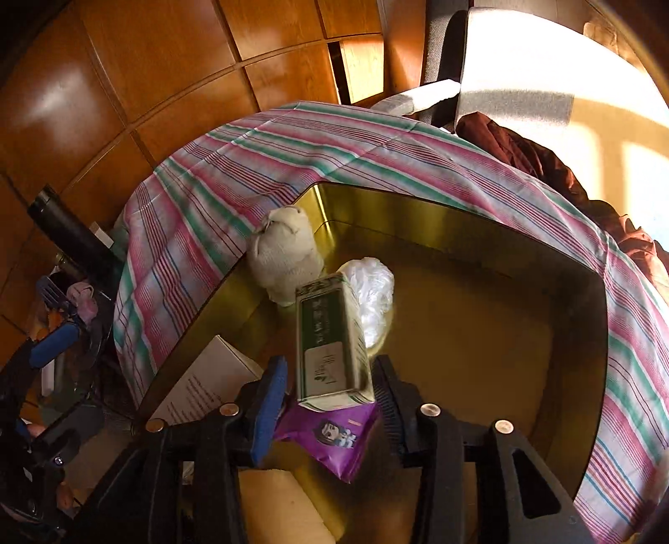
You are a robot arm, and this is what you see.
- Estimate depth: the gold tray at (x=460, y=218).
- 17.9 cm
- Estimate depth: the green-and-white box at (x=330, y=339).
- 12.3 cm
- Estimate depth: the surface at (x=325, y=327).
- 12.8 cm
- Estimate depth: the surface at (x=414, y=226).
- 21.4 cm
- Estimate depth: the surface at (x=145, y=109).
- 43.7 cm
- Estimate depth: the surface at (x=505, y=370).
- 15.3 cm
